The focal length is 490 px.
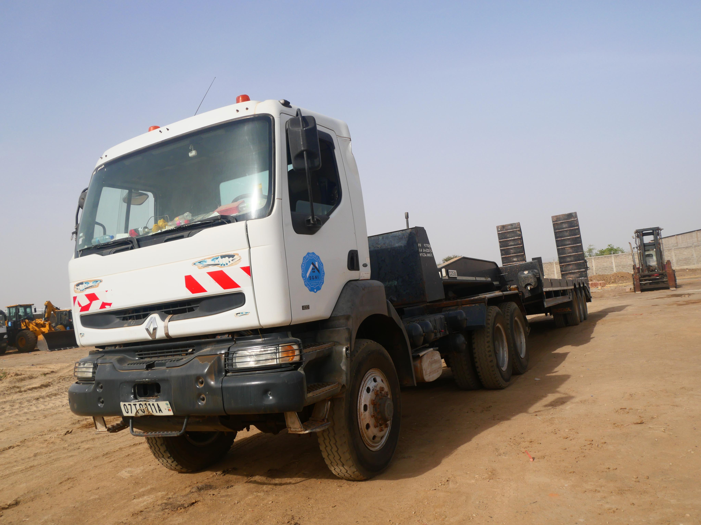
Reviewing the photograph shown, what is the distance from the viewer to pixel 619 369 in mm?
6758

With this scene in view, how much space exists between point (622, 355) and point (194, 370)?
22.6 feet

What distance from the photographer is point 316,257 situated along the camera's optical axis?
3.63 meters

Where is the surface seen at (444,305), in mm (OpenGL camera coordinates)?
(1202, -550, -6254)

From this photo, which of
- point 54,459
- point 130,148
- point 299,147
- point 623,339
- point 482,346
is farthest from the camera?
point 623,339

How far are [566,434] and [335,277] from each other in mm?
2520

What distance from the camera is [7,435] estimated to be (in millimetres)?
6969

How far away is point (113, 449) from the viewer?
18.4ft

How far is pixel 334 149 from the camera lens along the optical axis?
13.7ft

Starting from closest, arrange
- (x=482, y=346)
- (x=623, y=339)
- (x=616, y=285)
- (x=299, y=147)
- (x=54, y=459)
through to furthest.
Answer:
(x=299, y=147) < (x=54, y=459) < (x=482, y=346) < (x=623, y=339) < (x=616, y=285)

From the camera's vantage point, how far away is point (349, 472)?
364 centimetres

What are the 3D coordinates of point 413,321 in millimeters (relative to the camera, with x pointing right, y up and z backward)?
(682, -634, -5281)

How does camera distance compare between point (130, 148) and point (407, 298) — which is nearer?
point (130, 148)

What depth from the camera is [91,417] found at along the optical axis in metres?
7.66

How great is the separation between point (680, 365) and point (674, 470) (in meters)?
3.80

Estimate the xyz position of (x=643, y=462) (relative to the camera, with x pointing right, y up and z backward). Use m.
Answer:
(2.14, -1.46, -3.59)

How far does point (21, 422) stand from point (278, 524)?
260 inches

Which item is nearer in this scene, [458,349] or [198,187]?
[198,187]

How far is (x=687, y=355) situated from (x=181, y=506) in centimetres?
704

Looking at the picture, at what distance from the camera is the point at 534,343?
10.7m

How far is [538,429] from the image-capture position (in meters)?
4.59

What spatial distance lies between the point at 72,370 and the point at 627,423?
14784 mm

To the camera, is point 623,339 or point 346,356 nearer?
point 346,356
